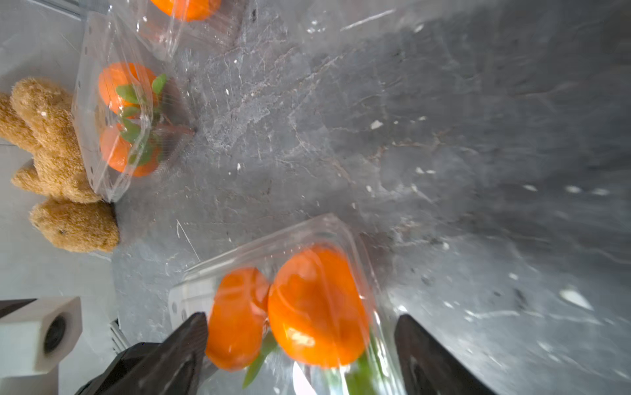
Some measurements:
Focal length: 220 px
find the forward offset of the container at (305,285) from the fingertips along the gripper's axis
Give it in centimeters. 3.1
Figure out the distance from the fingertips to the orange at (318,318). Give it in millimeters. 27
